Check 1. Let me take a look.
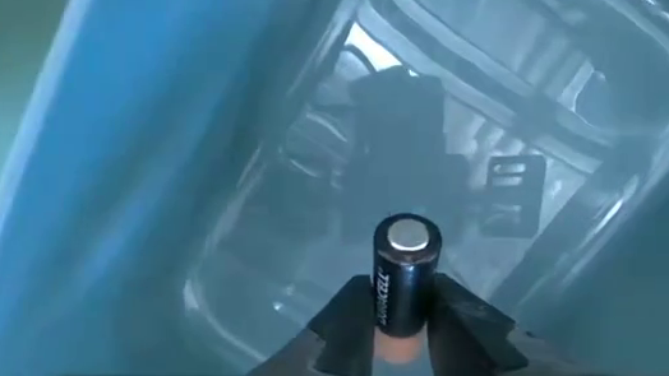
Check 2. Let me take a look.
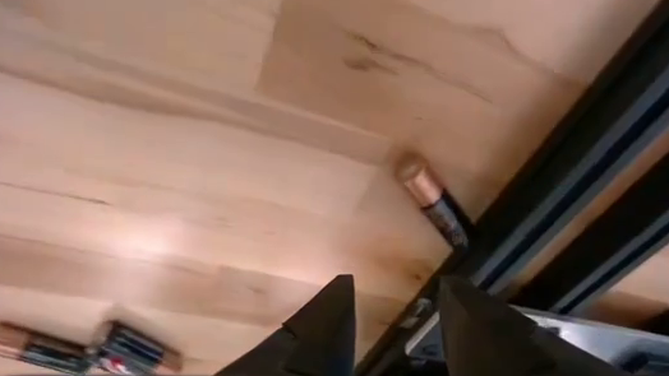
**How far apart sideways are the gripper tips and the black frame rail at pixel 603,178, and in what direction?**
3.3 inches to the right

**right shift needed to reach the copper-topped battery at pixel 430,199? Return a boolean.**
true

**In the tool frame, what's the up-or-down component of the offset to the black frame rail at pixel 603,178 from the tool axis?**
0.7 inches up

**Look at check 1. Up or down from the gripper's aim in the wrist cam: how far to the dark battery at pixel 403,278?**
0.6 inches up

